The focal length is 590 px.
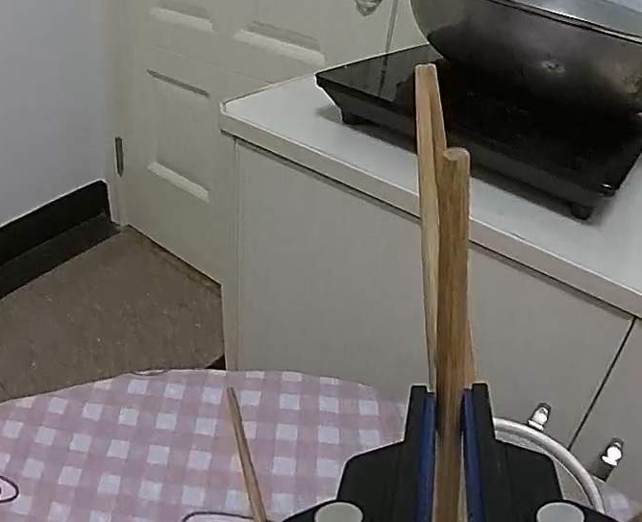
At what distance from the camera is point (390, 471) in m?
0.091

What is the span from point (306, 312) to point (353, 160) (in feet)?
0.549

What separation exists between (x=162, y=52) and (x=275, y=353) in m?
0.982

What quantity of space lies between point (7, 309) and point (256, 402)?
1323 millimetres

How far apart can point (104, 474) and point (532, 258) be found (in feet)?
1.023

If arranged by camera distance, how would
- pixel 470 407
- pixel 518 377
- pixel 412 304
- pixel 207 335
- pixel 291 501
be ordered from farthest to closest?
pixel 207 335 > pixel 412 304 > pixel 518 377 > pixel 291 501 > pixel 470 407

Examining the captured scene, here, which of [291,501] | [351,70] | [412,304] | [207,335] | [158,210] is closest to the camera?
[291,501]

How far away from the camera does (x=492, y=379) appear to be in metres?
0.467

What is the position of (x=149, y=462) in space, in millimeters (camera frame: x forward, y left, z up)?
(308, 99, -109)

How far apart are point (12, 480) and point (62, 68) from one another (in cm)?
141.9

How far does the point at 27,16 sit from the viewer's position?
1282mm

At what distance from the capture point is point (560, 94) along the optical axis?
47.3 centimetres

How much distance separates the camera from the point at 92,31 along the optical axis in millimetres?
1459

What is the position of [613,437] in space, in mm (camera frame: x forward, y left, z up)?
(417, -227, -144)

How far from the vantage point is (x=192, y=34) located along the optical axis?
1.251m

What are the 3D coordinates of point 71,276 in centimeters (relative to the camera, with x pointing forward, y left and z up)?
(153.8, 69.2, -4.2)

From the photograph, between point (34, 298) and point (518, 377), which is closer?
point (518, 377)

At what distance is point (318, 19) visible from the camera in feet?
3.355

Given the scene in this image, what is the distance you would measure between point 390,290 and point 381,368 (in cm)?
8.8

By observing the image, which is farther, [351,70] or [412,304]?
[351,70]

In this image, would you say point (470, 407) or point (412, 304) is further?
point (412, 304)

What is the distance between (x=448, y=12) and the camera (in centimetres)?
48.6

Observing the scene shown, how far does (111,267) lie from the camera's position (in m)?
1.584
